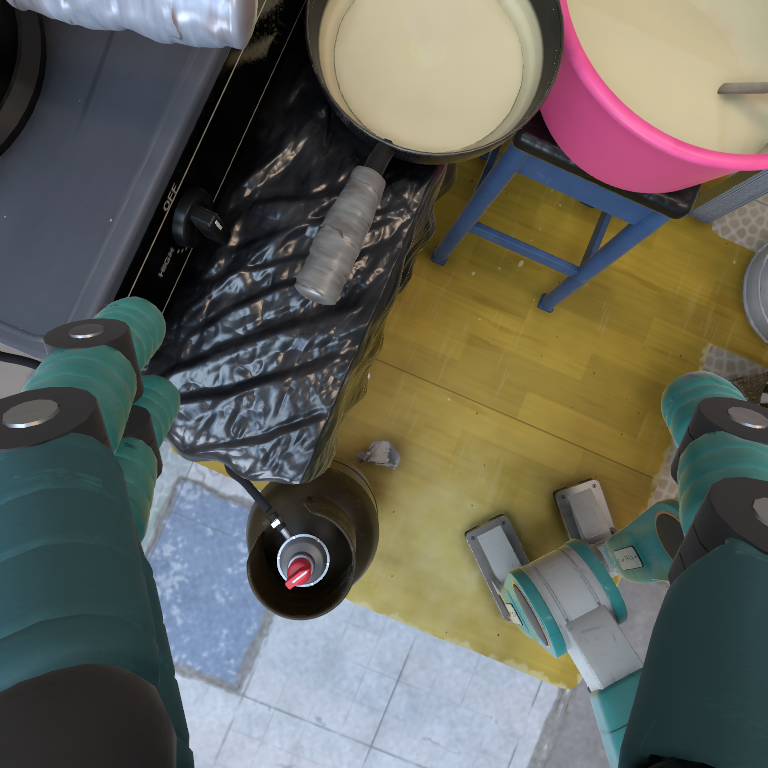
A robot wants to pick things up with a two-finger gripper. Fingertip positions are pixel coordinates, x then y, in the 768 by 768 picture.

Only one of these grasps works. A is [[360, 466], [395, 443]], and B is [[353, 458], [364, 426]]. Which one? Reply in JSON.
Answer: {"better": "A", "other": "slips"}

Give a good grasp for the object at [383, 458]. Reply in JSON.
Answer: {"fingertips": [[375, 469], [384, 435]]}

